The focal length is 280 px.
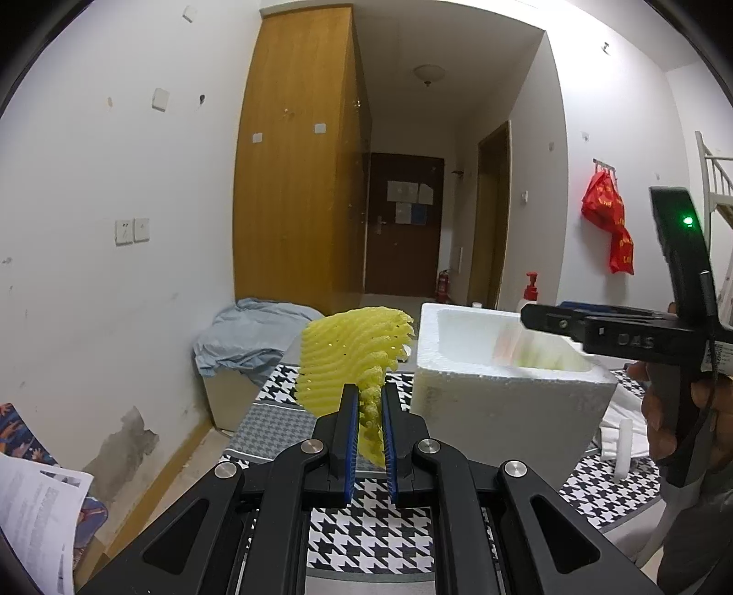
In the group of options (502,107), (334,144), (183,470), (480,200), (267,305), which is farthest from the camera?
(480,200)

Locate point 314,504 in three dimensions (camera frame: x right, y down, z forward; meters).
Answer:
(-0.015, 0.050, 0.064)

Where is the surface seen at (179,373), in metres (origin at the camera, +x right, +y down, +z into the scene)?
(-0.836, 0.243, 1.031)

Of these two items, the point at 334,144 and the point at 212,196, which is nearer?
the point at 212,196

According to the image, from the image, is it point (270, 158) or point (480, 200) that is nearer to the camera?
point (270, 158)

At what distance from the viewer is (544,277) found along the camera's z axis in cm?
147.7

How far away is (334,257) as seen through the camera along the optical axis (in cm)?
158.3

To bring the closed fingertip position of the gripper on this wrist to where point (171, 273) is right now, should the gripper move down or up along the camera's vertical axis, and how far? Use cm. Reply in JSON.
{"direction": "up", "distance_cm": 21.8}

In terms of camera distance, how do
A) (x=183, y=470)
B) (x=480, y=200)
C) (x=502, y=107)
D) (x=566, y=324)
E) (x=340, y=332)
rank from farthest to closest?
1. (x=480, y=200)
2. (x=502, y=107)
3. (x=183, y=470)
4. (x=566, y=324)
5. (x=340, y=332)

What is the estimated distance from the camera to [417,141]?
336.9 cm

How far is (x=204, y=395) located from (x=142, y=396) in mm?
463

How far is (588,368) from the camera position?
0.613 ft

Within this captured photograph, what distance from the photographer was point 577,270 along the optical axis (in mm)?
1267

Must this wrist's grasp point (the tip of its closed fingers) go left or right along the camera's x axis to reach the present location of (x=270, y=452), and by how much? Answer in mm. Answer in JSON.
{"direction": "left", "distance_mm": 117}

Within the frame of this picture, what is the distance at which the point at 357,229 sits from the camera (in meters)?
2.754

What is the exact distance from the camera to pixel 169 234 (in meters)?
0.897

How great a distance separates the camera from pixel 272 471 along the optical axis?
0.064 m

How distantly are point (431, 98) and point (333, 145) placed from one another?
85.91 inches

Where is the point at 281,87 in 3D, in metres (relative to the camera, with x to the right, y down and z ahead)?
(-0.489, -1.304, 1.136)

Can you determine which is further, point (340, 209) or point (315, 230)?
point (340, 209)

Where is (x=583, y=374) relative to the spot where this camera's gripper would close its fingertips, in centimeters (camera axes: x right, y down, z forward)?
(16.7, 0.9, 3.8)

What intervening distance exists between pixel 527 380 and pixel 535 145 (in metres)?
2.001

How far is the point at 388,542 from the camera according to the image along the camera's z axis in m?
0.194

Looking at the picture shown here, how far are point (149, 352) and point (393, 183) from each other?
361.9cm

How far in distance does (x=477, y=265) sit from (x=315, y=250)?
1980mm

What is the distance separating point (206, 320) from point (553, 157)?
85.20 inches

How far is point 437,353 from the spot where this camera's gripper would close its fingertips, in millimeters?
94
